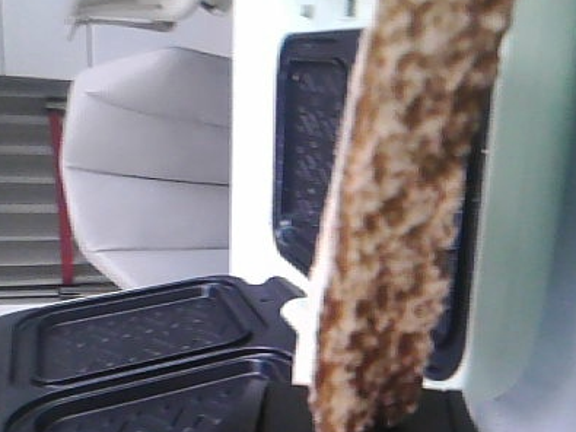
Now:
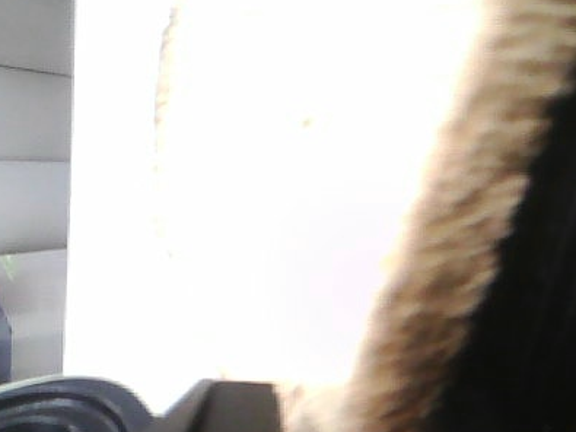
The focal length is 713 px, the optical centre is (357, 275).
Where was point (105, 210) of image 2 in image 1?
[252, 247]
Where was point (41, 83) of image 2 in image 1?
[218, 192]
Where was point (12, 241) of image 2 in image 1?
hidden
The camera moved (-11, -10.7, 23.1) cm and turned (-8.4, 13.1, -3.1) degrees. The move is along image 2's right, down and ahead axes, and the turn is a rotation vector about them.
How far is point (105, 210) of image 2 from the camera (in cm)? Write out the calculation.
Same point in image 1: (252, 247)
Lens distortion: small
With the camera's turn undone = (252, 247) rotated by (8.4, -13.1, 3.1) degrees = (77, 124)
Shift in y = 124 − 210 = -86 px
Pixels from centre = 124 − 275 = -151 px
Depth = (focal length × move down − pixels from centre × move ahead) / shift = (713 × (-10.7) − (-151) × 23.1) / (-86) = (-7629.1 − (-3488.1)) / (-86) = -4141 / (-86) = 48.2 cm
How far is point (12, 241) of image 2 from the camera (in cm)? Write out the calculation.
Same point in image 1: hidden, so can't triangulate
Estimated depth ≈ 100.3 cm
